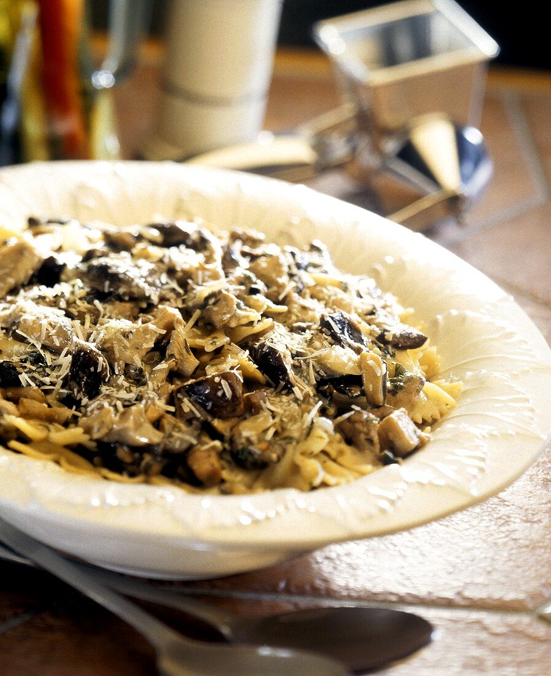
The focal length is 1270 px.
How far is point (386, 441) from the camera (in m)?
0.57
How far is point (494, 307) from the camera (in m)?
0.65
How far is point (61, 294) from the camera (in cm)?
60.9
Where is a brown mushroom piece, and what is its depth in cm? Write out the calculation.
Location: (118, 276)
Endpoints: (67, 269), (159, 284)
Size in the image = √((159 − 67)² + (284 − 269)²) = 93 px
Real size ≈ 4.5 cm
Depth = focal length × real size ÷ size in the image = 1270 × 4.5 ÷ 93 = 61.5 cm
